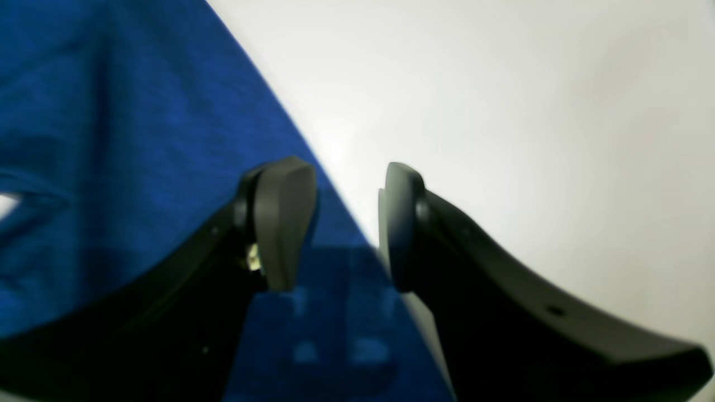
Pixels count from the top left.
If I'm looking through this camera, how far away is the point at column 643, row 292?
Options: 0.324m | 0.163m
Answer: 0.163m
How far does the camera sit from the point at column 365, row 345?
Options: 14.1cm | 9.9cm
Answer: 14.1cm
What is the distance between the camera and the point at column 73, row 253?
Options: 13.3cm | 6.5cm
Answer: 13.3cm
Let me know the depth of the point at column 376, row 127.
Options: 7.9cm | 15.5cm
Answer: 15.5cm
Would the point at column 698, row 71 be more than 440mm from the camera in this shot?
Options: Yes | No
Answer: No
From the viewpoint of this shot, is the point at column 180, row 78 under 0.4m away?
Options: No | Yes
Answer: Yes
